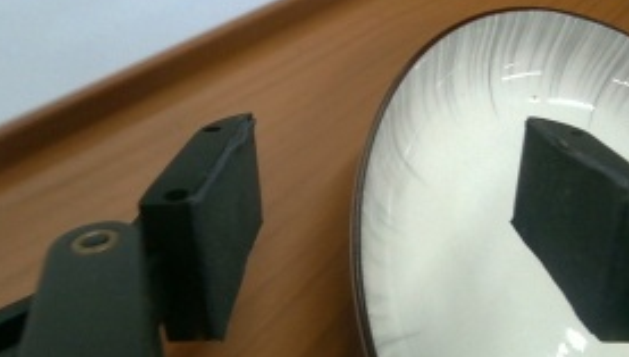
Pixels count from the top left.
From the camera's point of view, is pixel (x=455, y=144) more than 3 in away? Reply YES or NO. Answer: YES
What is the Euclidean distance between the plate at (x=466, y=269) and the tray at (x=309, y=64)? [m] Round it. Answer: They're about 0.08 m apart.
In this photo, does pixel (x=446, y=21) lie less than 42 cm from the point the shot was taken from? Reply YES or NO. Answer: YES
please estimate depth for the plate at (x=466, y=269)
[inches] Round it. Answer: Close to 6 in.
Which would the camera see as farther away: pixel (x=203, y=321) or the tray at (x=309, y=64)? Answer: The tray at (x=309, y=64) is more distant.
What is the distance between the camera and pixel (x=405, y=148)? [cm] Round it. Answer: Approximately 15 cm.
